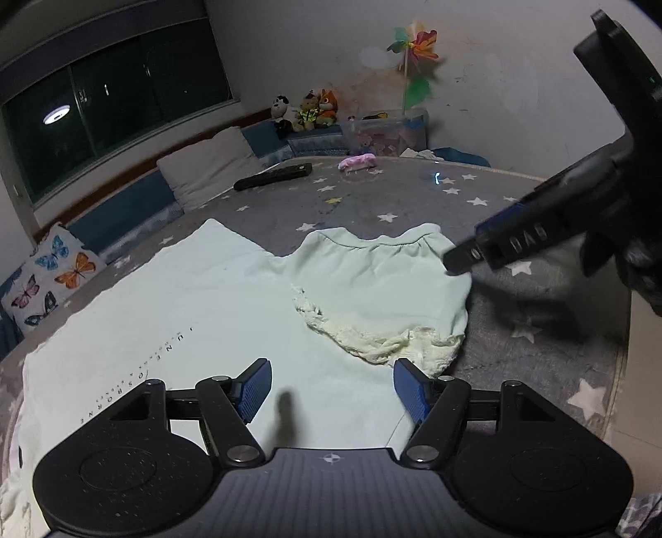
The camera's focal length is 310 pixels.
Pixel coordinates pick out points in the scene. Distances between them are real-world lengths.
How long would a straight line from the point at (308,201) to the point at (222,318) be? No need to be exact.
24cm
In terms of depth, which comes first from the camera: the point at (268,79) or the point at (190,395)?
The point at (190,395)
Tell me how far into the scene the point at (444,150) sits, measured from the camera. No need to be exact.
143cm
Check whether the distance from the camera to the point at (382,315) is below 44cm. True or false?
True
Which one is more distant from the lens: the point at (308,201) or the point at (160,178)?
The point at (160,178)
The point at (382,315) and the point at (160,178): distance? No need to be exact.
188cm
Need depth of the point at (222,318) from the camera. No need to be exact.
25cm
